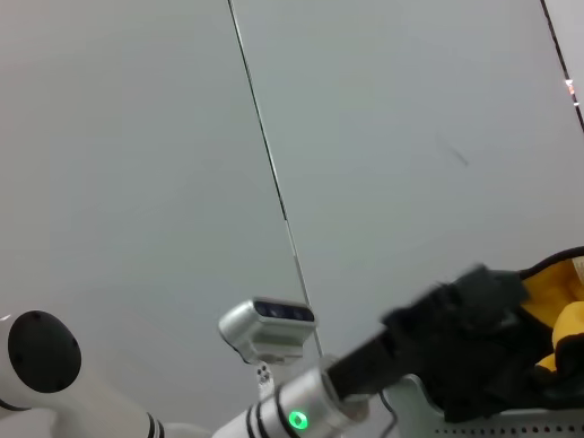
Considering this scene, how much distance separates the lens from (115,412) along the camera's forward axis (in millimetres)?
531

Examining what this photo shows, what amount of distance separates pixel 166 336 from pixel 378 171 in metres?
0.32

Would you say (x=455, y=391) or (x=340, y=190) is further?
(x=340, y=190)

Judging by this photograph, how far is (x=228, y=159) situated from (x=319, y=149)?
110 millimetres

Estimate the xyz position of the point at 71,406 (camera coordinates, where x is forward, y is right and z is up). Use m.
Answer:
(0.500, -0.161, -0.137)

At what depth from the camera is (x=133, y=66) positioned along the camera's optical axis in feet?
2.71

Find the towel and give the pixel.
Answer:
(577, 304)

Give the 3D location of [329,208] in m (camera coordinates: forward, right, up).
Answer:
(0.826, 0.045, 0.013)

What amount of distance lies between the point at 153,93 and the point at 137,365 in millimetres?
326

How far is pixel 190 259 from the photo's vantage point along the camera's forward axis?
2.680 ft

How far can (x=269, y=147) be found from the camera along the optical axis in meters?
0.83

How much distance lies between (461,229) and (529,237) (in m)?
0.08

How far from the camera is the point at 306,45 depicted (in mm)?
832

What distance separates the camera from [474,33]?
82.7 centimetres

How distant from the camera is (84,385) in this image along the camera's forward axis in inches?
20.02

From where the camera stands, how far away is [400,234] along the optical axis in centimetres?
82.1
